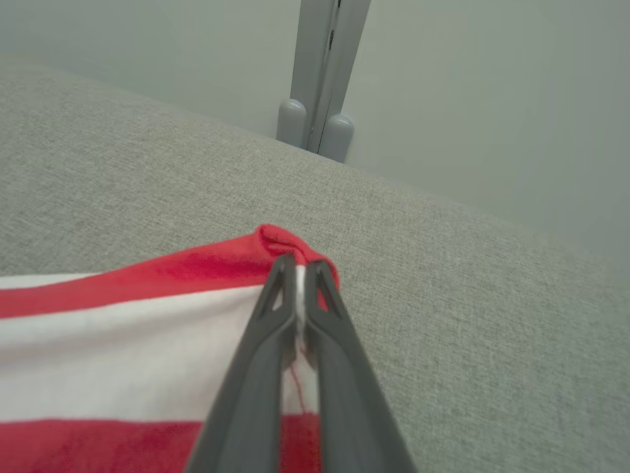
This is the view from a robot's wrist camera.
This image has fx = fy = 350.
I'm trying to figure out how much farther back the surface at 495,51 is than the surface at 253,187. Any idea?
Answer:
about 19.5 centimetres
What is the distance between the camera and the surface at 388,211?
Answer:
about 19.8 centimetres
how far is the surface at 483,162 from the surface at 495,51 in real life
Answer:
about 13.8 centimetres
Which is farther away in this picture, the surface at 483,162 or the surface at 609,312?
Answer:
the surface at 483,162
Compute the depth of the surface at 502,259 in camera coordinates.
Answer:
about 19.1 centimetres
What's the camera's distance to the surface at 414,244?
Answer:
about 18.2 centimetres
